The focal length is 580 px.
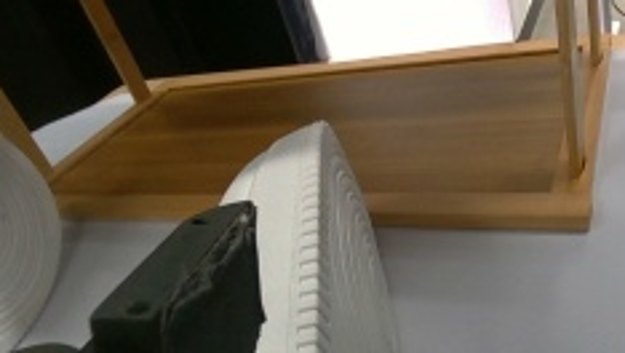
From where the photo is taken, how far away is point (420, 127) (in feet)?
1.357

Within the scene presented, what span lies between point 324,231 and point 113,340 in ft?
0.392

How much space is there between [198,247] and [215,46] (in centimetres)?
196.1

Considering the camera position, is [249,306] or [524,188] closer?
[249,306]

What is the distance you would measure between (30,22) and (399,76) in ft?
4.317

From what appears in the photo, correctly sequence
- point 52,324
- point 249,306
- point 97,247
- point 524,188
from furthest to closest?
1. point 97,247
2. point 52,324
3. point 524,188
4. point 249,306

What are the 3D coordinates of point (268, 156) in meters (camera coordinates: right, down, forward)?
(-0.016, -0.008, 0.232)

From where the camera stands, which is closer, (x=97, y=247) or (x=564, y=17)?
(x=564, y=17)

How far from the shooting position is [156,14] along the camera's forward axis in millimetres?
1870

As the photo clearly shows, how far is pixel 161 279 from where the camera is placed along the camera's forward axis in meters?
0.077

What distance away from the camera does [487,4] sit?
1.914m

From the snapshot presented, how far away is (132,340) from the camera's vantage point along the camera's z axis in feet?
0.224

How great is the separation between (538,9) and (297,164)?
2247 mm

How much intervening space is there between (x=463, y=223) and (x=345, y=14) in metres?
1.885

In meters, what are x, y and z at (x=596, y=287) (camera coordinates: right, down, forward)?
(0.130, 0.051, 0.248)

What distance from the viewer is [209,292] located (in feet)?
0.262

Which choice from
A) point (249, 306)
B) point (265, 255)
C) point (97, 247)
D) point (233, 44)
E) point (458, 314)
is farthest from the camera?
point (233, 44)

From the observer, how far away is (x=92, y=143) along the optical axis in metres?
0.581

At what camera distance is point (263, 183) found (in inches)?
8.35

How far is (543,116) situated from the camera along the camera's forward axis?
371 millimetres

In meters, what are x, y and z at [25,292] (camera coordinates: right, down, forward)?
(-0.170, 0.071, 0.379)

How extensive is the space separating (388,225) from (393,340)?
9.7 cm
